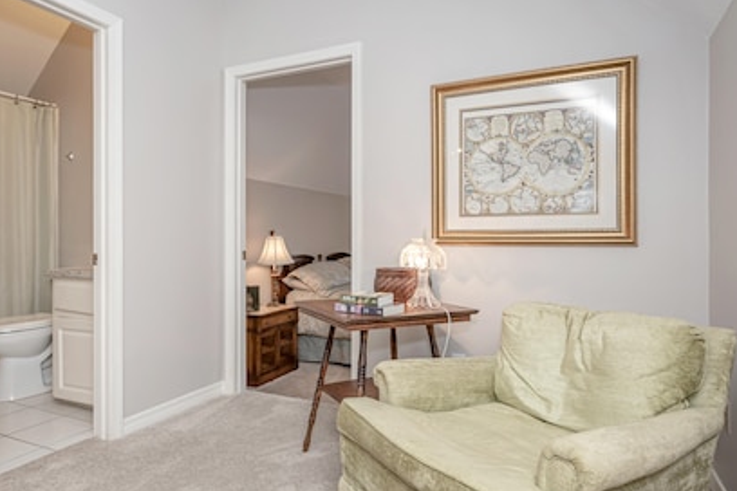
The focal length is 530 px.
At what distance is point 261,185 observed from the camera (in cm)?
465

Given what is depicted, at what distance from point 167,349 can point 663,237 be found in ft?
8.13

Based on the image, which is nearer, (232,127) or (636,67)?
(636,67)

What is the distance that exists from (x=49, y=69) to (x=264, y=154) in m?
1.71

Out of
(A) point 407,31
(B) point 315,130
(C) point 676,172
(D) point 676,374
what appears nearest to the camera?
(D) point 676,374

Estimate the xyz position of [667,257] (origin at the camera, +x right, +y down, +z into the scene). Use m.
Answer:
(1.25, 0.05, 2.25)

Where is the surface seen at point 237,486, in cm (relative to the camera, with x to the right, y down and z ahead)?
(-52, 95, 209)

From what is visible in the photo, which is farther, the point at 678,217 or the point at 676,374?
the point at 678,217

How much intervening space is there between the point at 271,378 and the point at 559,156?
7.76 feet

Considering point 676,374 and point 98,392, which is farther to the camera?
point 98,392

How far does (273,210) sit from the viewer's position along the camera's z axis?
4.77 meters

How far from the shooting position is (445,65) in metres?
2.65

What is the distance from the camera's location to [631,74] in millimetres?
2253

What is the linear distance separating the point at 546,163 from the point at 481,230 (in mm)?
427

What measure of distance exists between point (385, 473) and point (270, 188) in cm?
355

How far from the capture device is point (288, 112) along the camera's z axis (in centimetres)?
438

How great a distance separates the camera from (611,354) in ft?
5.32

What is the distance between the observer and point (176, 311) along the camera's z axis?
115 inches

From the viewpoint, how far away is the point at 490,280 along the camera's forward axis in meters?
2.58

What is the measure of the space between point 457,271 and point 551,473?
153 centimetres

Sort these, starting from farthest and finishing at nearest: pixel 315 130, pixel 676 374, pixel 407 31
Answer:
pixel 315 130
pixel 407 31
pixel 676 374

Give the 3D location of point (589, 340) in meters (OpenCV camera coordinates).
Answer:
(0.69, 0.30, 1.69)

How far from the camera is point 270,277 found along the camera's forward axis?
4521mm
